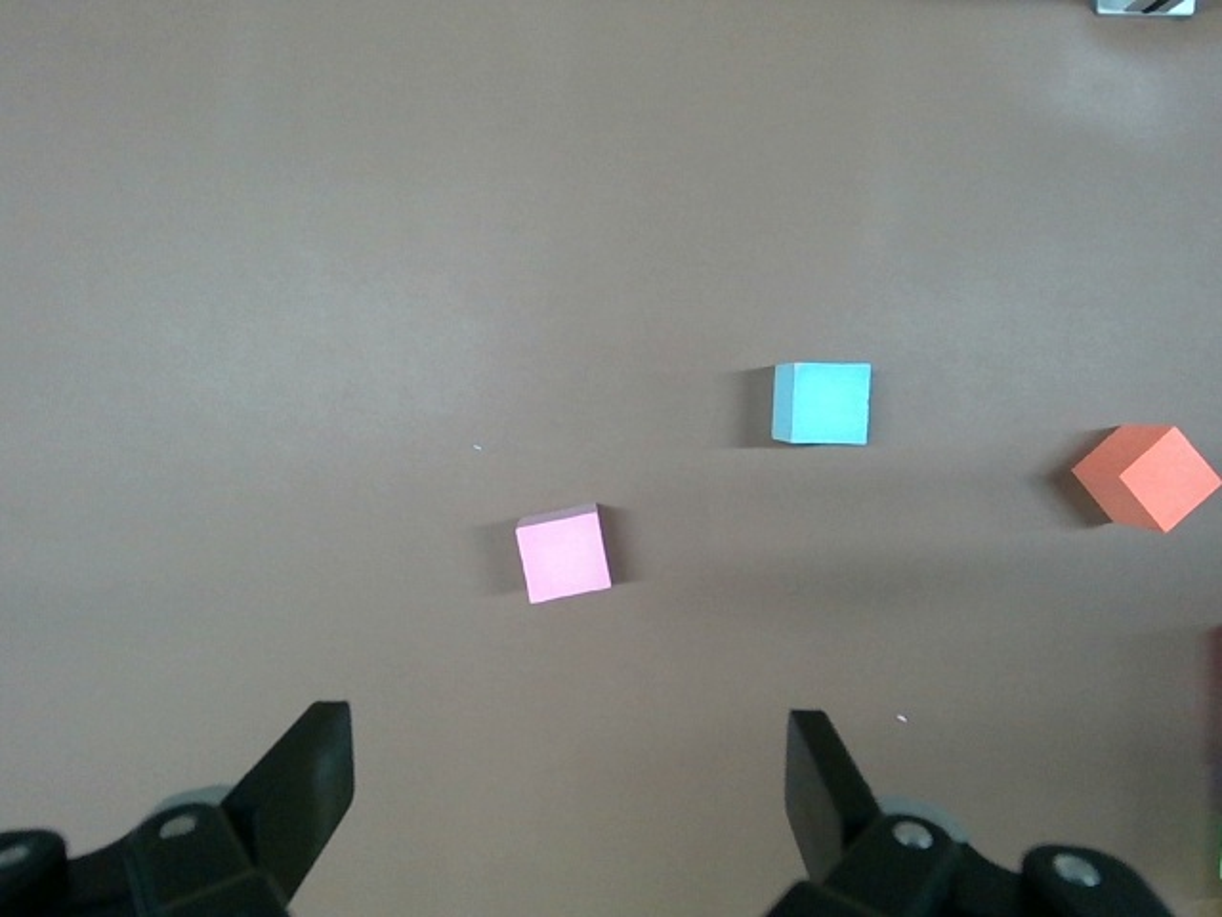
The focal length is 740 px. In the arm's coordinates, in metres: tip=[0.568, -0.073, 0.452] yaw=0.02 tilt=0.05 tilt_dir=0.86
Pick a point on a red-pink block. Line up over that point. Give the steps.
Red-pink block: pixel (562, 549)
Where the gripper would land: (585, 524)
Offset right in the picture ≈ -0.018 m
Offset up in the picture ≈ -0.019 m
Picture right, in the arm's axes = (cos(yaw), sin(yaw)) = (cos(0.02), sin(0.02)) = (1.000, 0.020)
Picture up, in the arm's axes = (-sin(yaw), cos(yaw)) = (-0.020, 1.000)
Move = offset right × picture right + offset up × picture up = -0.018 × (1.000, 0.020) + (-0.019) × (-0.020, 1.000) = (-0.018, -0.019) m
Goal = tip + move = (0.568, -0.073) + (-0.018, -0.019) = (0.550, -0.092) m
Distance to move = √((-0.018)² + (-0.019)²) = 0.026 m
Lined up already (within 0.02 m)? 0.026 ≥ 0.02, so no
